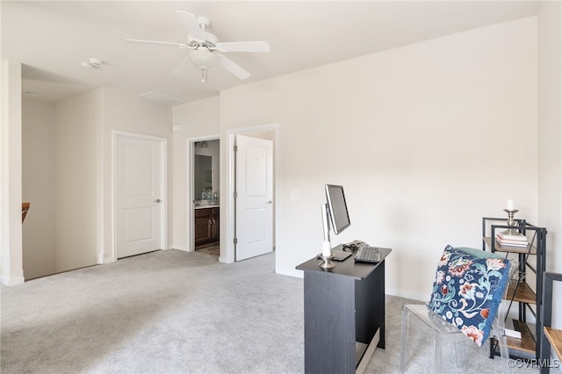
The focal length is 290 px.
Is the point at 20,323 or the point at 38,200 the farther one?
the point at 38,200

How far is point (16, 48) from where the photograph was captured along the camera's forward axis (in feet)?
10.3

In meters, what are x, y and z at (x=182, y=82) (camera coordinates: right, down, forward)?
(-1.42, -1.49, 4.18)

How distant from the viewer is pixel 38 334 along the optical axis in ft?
7.63

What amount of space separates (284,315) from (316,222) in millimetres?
1259

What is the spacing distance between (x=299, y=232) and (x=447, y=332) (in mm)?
2273

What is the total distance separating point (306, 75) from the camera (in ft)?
12.1

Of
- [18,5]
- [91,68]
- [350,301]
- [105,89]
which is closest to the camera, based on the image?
[350,301]

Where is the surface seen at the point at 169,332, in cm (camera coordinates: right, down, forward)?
(-90, 118, 237)

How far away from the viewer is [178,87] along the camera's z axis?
437 centimetres

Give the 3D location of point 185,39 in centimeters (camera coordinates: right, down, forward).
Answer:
(-95, -147, 291)

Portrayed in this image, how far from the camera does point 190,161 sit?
5.23 m

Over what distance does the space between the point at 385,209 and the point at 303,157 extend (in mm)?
1183

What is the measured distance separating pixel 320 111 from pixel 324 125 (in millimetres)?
176

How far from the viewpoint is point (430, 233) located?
294 centimetres

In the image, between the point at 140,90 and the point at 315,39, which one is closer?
the point at 315,39

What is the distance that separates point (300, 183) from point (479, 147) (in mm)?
1927

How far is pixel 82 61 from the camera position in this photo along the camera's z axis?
3469 millimetres

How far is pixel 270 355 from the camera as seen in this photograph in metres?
2.06

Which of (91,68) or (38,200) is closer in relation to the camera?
(91,68)

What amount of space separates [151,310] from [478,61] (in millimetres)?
3866

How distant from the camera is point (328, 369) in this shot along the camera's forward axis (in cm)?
162

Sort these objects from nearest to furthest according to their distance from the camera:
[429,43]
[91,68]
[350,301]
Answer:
[350,301] → [429,43] → [91,68]
